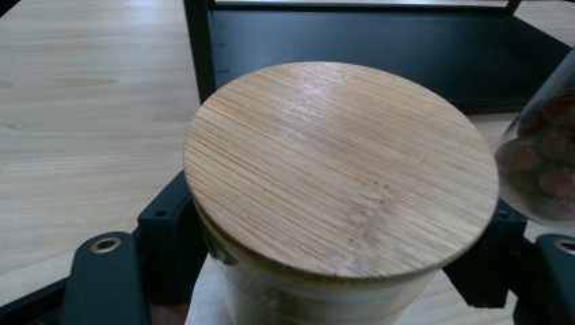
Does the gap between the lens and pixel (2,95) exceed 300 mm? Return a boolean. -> False
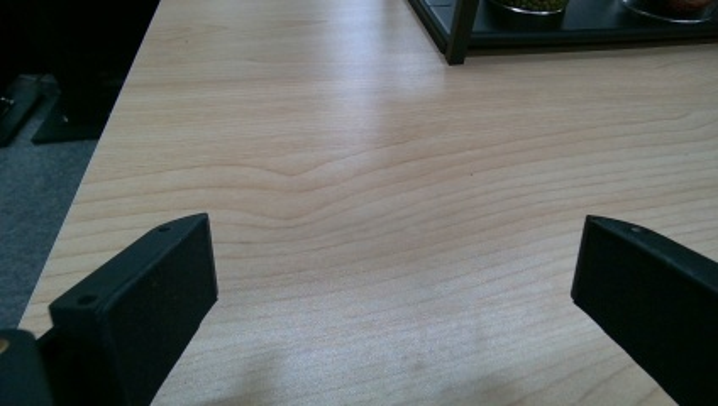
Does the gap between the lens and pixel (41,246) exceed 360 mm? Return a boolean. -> True
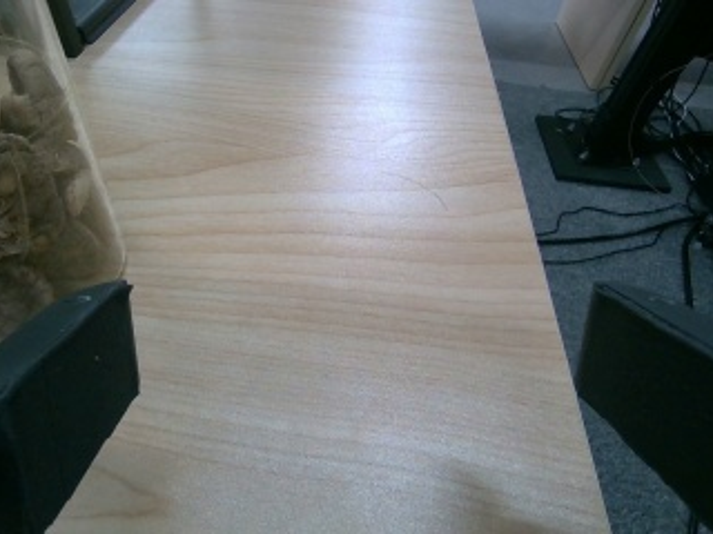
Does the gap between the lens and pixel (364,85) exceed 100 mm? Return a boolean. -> True
